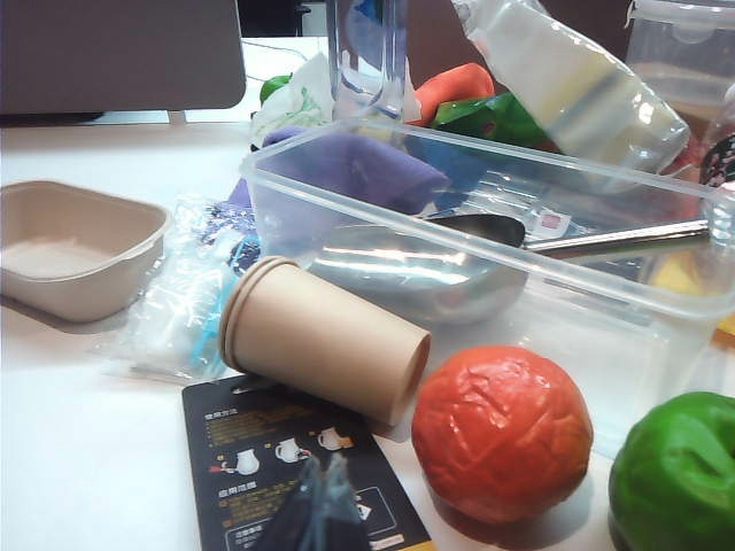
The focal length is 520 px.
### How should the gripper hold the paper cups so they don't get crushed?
Gently, with a light squeeze

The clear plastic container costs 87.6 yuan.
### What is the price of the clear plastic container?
87.6 yuan

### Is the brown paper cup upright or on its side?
It is lying on its side.

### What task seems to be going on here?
Picking up or sorting tabletop items

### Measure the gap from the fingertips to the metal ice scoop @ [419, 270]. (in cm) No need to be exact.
Looks like 19 cm.

